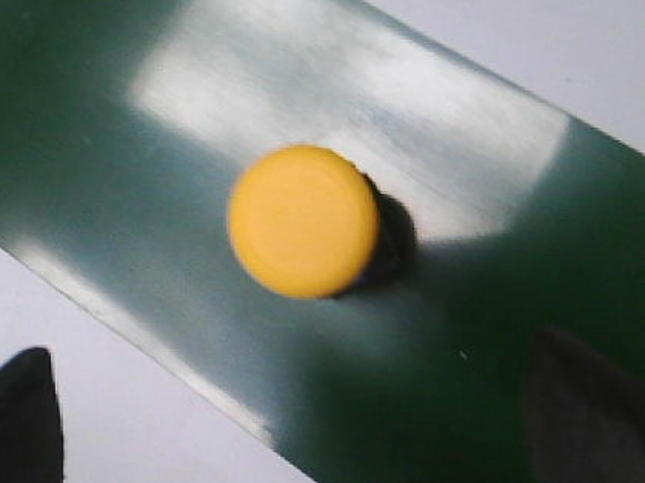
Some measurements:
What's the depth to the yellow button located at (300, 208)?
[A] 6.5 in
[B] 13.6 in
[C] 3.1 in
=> [A]
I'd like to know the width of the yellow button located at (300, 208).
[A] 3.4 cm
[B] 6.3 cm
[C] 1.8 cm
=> [A]
